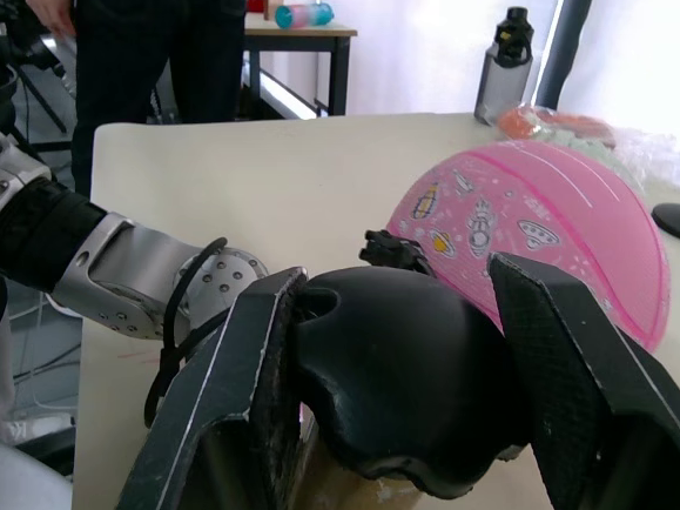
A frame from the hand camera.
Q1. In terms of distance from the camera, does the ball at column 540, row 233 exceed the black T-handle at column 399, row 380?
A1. yes

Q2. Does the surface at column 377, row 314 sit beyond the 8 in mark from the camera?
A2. no

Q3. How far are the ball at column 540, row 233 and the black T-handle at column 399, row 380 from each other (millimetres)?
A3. 172 mm or so.

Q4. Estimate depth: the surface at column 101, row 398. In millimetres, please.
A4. About 304 mm from the camera.

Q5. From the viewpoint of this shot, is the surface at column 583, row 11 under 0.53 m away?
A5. no

